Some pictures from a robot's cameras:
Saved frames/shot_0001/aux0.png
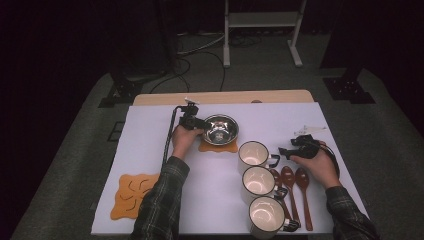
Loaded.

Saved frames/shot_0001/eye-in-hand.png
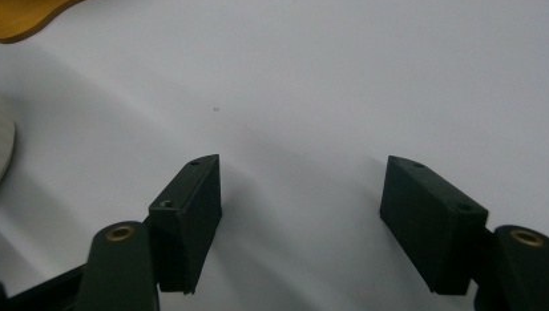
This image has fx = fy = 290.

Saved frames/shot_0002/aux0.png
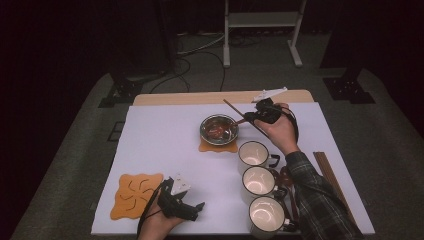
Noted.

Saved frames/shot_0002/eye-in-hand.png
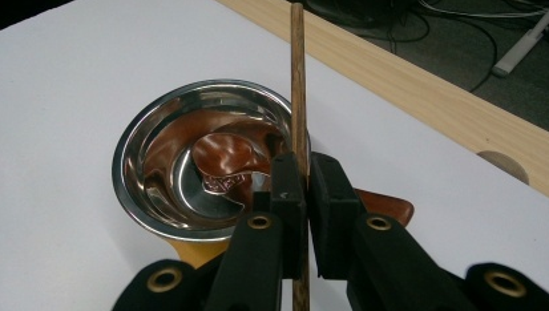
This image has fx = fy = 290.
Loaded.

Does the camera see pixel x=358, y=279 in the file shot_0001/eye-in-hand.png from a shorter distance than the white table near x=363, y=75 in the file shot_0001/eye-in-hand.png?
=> yep
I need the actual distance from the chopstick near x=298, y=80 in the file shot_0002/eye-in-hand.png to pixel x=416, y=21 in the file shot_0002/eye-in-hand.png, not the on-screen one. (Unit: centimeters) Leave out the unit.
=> 183.1
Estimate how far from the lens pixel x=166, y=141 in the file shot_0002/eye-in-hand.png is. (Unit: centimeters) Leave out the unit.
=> 23.5
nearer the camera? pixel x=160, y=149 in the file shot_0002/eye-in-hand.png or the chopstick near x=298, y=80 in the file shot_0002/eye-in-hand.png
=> chopstick near x=298, y=80 in the file shot_0002/eye-in-hand.png
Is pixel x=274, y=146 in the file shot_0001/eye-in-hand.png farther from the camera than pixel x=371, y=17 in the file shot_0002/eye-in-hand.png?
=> nope
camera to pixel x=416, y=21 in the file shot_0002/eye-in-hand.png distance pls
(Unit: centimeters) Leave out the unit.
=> 160.8
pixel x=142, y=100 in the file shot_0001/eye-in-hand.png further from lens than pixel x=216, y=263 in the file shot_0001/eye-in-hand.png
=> yep
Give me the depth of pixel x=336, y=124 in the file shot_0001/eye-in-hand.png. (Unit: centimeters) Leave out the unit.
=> 12.4
